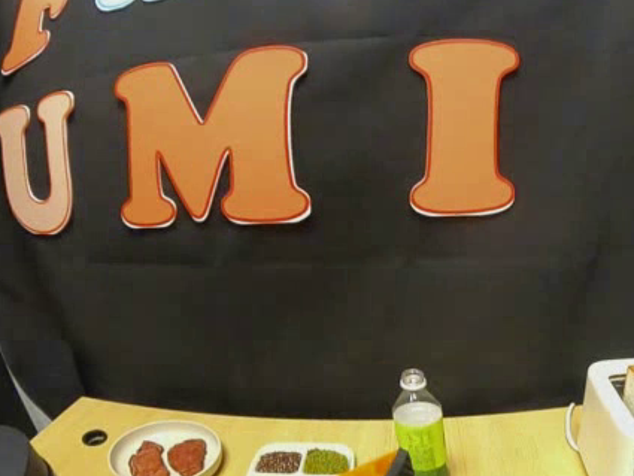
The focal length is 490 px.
<question>Estimate depth: point (342, 30). Use mm. A rough figure will do. Number only.</question>
<answer>701</answer>
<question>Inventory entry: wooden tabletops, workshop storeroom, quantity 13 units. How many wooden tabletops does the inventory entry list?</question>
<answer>The entry lists 13 units.</answer>
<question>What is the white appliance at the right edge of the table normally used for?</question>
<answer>Toasting bread.</answer>
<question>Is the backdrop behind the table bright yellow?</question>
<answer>No, it's black.</answer>
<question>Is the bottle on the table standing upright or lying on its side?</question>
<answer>The bottle is standing upright.</answer>
